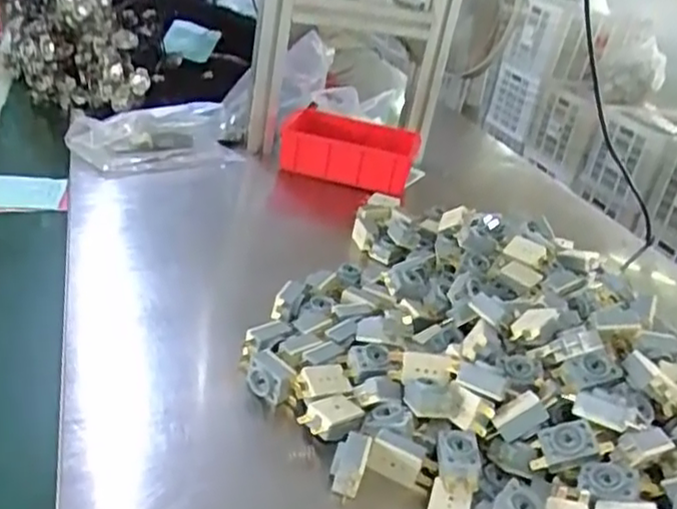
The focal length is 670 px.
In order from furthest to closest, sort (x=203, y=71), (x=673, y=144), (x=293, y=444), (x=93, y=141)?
1. (x=673, y=144)
2. (x=203, y=71)
3. (x=93, y=141)
4. (x=293, y=444)

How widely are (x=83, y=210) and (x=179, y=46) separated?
618mm

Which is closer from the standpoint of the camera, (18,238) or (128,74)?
(18,238)

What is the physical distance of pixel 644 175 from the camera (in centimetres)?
269.3

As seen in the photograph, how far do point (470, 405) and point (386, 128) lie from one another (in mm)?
695

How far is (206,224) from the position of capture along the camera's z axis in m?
1.008

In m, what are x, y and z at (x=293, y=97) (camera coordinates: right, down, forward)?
(-0.079, -0.277, 1.195)

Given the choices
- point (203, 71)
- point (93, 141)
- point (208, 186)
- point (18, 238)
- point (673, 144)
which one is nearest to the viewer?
point (18, 238)

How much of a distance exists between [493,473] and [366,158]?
0.587 metres

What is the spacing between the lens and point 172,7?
1.208 m

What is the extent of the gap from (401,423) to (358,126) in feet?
2.312

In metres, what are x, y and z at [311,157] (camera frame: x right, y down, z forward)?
(-0.039, -0.143, 0.998)

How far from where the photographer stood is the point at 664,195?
8.607 ft

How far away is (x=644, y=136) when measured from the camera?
2695mm

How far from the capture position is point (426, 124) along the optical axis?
45.14 inches

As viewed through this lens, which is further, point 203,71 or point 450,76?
point 450,76

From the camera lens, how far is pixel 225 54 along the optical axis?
1.459 meters

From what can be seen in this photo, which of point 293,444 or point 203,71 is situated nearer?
point 293,444

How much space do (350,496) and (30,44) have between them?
1.009 metres

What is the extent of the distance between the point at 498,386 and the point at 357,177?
53.9cm

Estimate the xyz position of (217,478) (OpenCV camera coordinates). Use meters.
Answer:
(-0.082, 0.153, 0.460)

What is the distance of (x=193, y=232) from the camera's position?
3.263ft

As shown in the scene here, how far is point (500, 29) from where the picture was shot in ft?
6.818
